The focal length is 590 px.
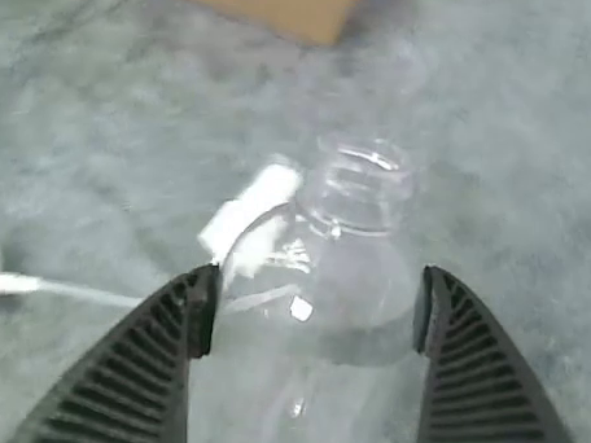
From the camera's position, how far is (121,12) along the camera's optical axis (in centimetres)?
23.5

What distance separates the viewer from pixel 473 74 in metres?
0.245

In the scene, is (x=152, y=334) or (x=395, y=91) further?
(x=395, y=91)

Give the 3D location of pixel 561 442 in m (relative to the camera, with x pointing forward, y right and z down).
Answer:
(0.085, 0.037, 0.031)

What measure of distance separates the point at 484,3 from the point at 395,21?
4.1 centimetres

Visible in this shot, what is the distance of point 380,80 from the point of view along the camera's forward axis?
9.48 inches

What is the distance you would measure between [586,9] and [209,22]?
165mm

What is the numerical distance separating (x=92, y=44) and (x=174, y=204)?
0.241 ft

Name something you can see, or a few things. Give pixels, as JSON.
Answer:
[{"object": "clear uncapped plastic bottle", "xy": [353, 202]}]

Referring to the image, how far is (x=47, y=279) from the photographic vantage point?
21.7 centimetres

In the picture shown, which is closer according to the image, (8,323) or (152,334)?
(152,334)

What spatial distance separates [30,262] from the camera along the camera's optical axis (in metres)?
0.218

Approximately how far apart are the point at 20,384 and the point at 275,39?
16.1cm

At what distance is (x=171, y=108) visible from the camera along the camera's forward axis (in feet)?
0.765

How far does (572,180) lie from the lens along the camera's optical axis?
0.799ft

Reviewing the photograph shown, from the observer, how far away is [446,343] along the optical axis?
0.361ft

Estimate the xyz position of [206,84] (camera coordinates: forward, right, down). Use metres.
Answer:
(0.234, -0.036, -0.055)
